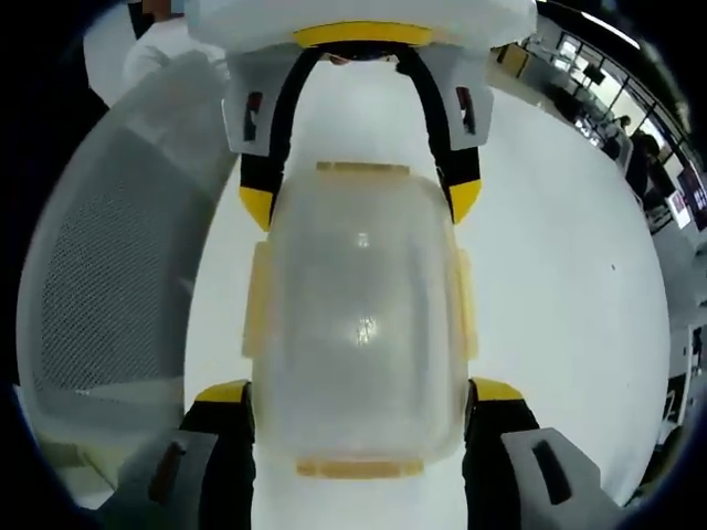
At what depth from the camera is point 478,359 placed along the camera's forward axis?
17.3 cm

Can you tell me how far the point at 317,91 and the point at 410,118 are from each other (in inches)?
6.68

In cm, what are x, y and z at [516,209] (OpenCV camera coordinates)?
(19.6, -7.7, 23.2)

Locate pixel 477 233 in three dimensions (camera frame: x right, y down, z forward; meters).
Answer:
(0.124, -0.039, 0.216)

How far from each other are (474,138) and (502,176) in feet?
0.724

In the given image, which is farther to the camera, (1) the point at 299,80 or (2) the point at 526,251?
(2) the point at 526,251

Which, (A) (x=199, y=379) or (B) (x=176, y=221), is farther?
(B) (x=176, y=221)

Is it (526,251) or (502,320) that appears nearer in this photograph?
(502,320)

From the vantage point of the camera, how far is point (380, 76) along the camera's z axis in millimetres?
339

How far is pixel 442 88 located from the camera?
0.072 metres

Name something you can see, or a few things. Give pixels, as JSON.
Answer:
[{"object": "table", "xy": [574, 287]}, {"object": "container", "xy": [359, 320]}]

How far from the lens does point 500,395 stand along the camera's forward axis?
0.075 m

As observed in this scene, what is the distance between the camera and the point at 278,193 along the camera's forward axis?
0.134 metres

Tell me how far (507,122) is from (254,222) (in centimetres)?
47.7

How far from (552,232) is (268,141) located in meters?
0.329

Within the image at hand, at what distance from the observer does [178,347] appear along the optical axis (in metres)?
0.180

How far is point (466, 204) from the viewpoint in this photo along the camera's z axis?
0.127m

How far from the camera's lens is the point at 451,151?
10.0 cm
